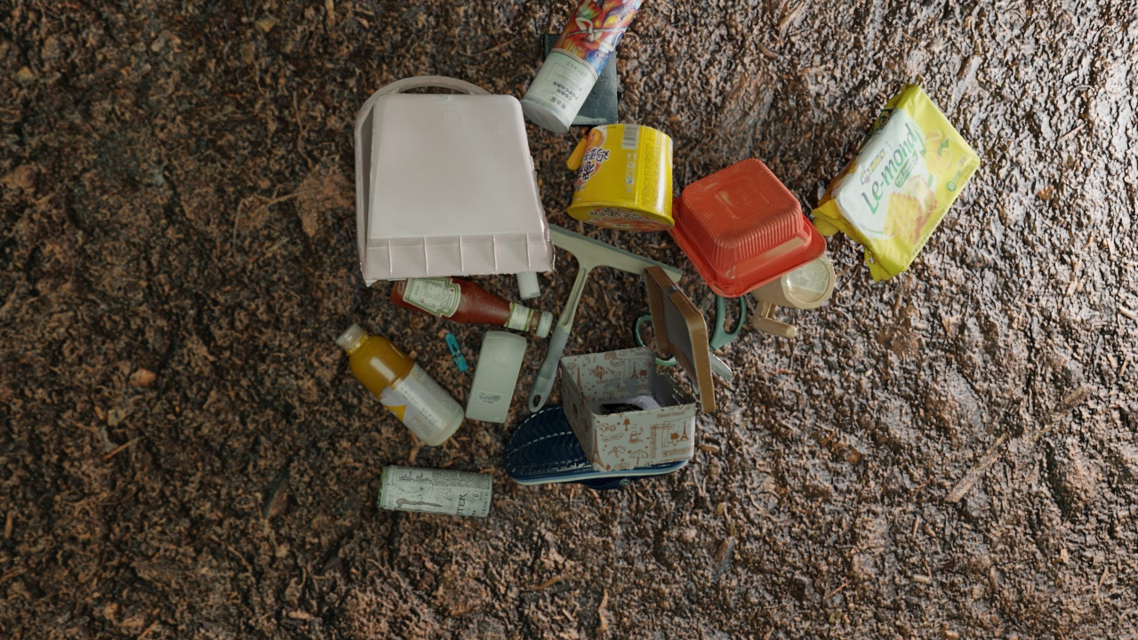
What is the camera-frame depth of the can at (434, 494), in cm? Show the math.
Edges: (380, 486), (491, 495)
Real size parallel to the image plane ≈ 14.8 cm
Apparent size = √((491 − 380)² + (495 − 486)²) = 111 px
Focal length ≈ 820 px
Depth = focal length × real size ÷ apparent size = 820 × 14.8 ÷ 111 = 109.3 cm
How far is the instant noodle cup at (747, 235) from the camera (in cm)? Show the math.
Edges: (705, 176), (776, 279)
Real size parallel to the image plane ≈ 16.1 cm
Apparent size = √((776 − 705)² + (279 − 176)²) = 125 px
Depth = focal length × real size ÷ apparent size = 820 × 16.1 ÷ 125 = 105.6 cm
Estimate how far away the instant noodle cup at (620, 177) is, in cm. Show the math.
Edges: (620, 123), (620, 230)
Real size parallel to the image plane ≈ 13.6 cm
Apparent size = 230 − 123 = 107 px
Depth = focal length × real size ÷ apparent size = 820 × 13.6 ÷ 107 = 104.2 cm
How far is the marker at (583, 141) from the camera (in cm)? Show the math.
Edges: (616, 106), (566, 166)
Real size parallel to the image plane ≈ 10.3 cm
Apparent size = √((616 − 566)² + (166 − 106)²) = 78 px
Depth = focal length × real size ÷ apparent size = 820 × 10.3 ÷ 78 = 108.3 cm
